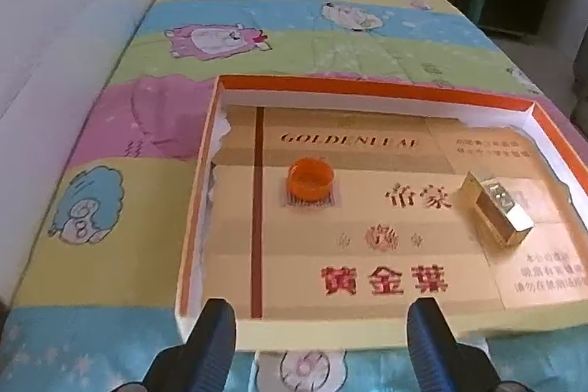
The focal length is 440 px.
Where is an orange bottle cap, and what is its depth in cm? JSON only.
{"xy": [311, 177], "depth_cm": 29.7}
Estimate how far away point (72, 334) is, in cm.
20.1
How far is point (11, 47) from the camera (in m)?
0.217
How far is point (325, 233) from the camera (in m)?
0.274
